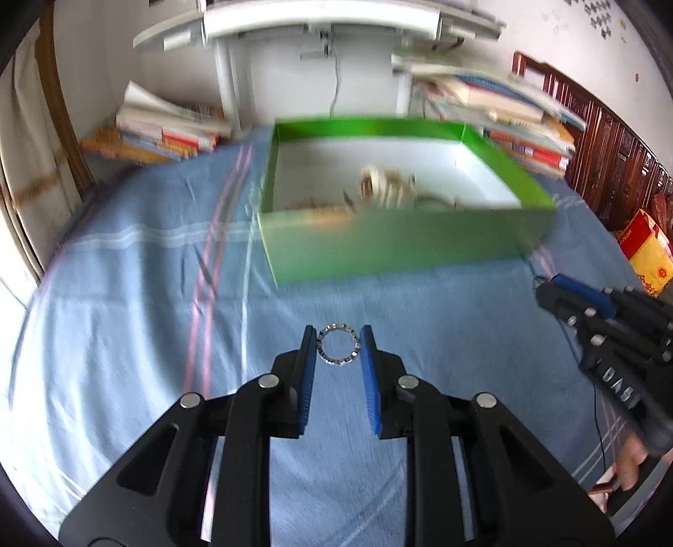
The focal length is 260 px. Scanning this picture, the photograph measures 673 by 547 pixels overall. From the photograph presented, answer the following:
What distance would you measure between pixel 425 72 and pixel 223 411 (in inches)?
14.61

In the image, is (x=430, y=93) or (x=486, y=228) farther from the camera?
(x=430, y=93)

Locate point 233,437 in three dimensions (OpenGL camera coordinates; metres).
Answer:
(-0.025, -0.042, -0.050)

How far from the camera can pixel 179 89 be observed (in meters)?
0.385

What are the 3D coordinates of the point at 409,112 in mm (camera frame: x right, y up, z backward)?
(149, 317, -449)

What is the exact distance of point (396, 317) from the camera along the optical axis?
19.6 cm

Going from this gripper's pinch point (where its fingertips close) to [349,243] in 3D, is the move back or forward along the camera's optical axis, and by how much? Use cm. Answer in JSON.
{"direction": "forward", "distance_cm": 5.1}

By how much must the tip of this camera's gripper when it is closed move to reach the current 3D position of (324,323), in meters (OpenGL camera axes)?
(-0.008, -0.008, -0.062)

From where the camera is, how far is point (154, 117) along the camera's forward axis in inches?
11.36

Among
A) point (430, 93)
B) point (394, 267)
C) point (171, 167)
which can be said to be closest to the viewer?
point (394, 267)

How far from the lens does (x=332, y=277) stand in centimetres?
21.0

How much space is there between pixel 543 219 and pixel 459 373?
16.7cm

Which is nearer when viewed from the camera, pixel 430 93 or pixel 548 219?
pixel 548 219

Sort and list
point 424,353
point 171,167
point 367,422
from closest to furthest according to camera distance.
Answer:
point 367,422 → point 424,353 → point 171,167

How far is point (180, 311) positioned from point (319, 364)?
5.11 inches

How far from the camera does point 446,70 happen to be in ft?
0.765

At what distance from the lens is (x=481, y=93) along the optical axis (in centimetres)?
25.6

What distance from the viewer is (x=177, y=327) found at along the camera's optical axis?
18.4 cm

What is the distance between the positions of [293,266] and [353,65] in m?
0.482

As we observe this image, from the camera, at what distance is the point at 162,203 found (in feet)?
0.979

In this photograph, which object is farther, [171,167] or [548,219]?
[171,167]

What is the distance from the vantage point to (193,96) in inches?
16.01

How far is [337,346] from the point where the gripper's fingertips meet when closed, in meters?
0.055

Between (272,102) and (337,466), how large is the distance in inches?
23.75

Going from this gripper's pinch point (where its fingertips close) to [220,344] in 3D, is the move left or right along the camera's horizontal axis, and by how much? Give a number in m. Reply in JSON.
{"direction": "left", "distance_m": 0.089}

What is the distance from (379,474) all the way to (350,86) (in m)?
0.618

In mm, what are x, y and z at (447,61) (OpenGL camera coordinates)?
(154, 285, -250)
